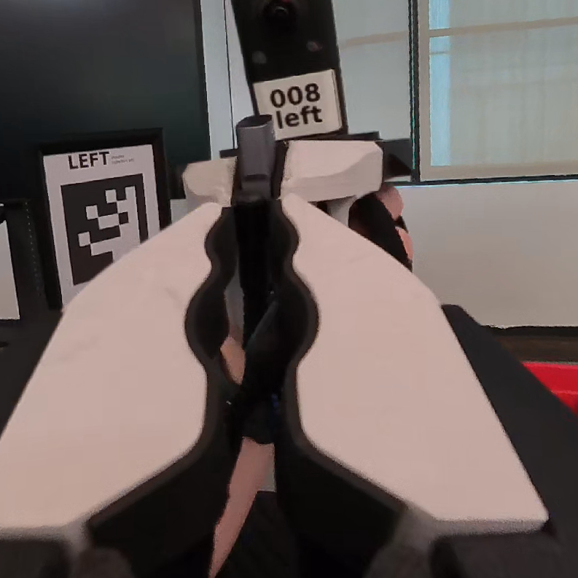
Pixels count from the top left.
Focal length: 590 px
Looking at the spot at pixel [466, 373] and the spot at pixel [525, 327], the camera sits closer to the spot at pixel [466, 373].
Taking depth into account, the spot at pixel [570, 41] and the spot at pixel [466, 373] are 307 centimetres apart.
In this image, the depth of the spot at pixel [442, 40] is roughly 272 centimetres.
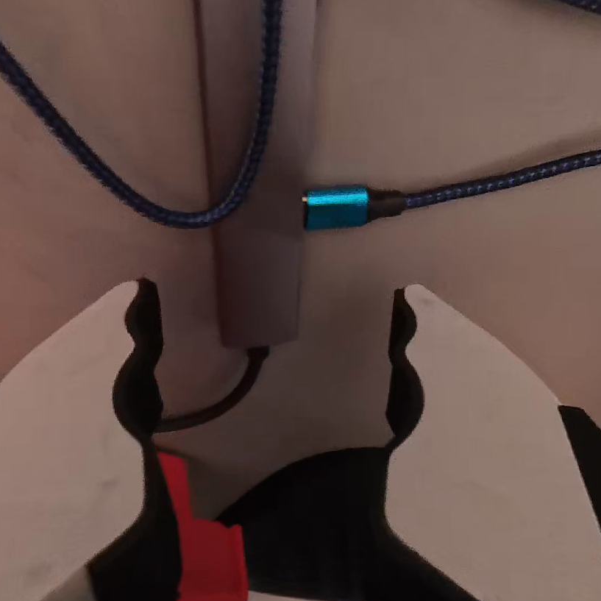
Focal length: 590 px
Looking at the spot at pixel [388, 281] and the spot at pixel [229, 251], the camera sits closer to the spot at pixel [229, 251].
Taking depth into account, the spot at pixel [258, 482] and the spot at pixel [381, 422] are 6 centimetres apart.
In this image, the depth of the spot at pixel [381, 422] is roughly 23 centimetres.
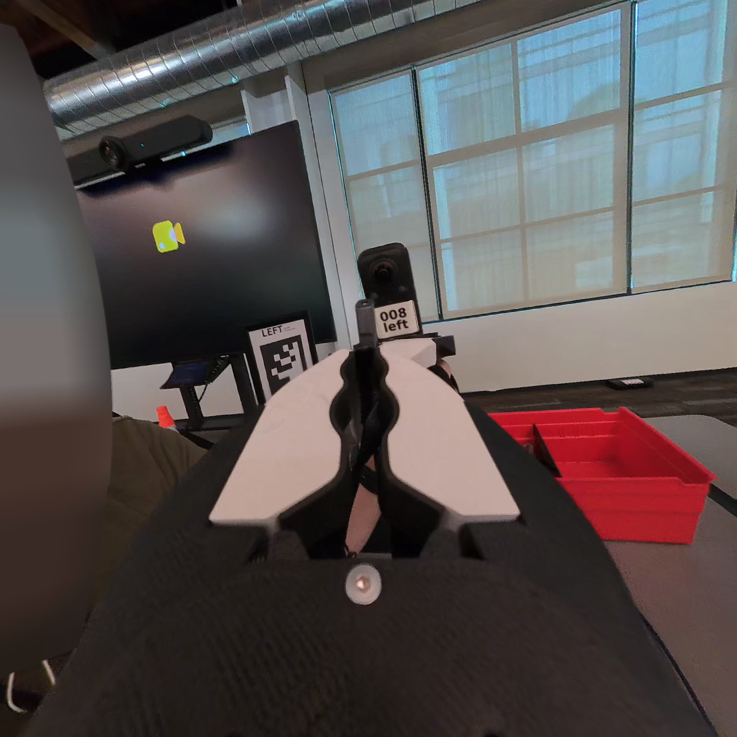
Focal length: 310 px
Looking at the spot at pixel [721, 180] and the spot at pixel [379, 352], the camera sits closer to the spot at pixel [379, 352].
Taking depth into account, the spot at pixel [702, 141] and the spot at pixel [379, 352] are 372 centimetres apart.
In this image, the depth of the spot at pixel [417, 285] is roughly 290 centimetres.
